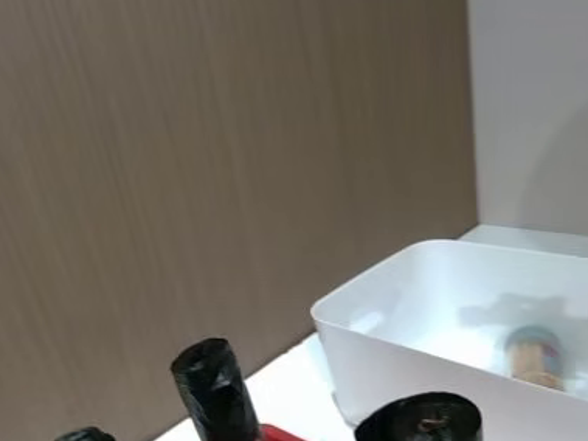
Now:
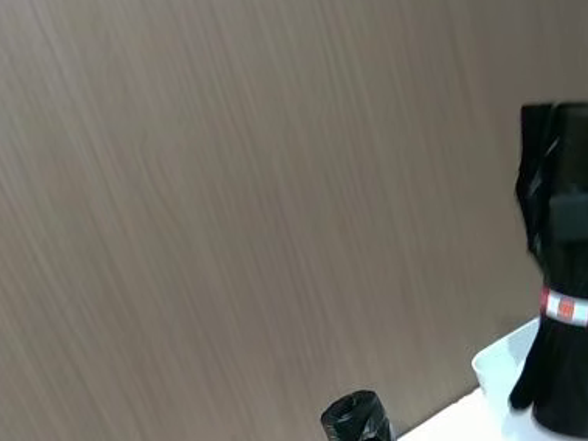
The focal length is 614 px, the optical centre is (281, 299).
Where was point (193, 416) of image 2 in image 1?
[15, 371]
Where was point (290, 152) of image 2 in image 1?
[130, 84]
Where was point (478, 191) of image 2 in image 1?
[314, 145]
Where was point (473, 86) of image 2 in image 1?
[314, 38]
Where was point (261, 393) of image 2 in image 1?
[92, 345]
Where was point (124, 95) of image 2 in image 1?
out of view
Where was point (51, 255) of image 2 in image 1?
out of view
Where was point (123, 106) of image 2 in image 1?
out of view
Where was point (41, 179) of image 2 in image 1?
out of view
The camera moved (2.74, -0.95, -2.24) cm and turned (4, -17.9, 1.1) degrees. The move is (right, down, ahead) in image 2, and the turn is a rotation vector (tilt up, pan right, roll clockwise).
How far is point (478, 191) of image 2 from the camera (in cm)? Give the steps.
In image 1: (314, 145)
Lens distortion: small
Corrected for the turn = (314, 145) rotated by (-4, 17.9, -1.1) degrees = (511, 179)
Parallax in x = 511 - 478 = 33 px
Pixels from centre = 511 - 281 = 230 px
Depth = (focal length * move right - pixels from centre * move ahead) / parallax = (614 * 2.74 - 230 * (-2.24)) / 33 = (1682.36 - (-515.2)) / 33 = 2197.56 / 33 = 66.6 cm
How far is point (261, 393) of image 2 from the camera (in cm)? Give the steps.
In image 1: (92, 345)
Lens distortion: small
Corrected for the turn = (92, 345) rotated by (-4, 17.9, -1.1) degrees = (290, 387)
Parallax in x = 290 - 261 = 29 px
Pixels from centre = 290 - 281 = 9 px
Depth = (focal length * move right - pixels from centre * move ahead) / parallax = (614 * 2.74 - 9 * (-2.24)) / 29 = (1682.36 - (-20.16)) / 29 = 1702.52 / 29 = 58.7 cm
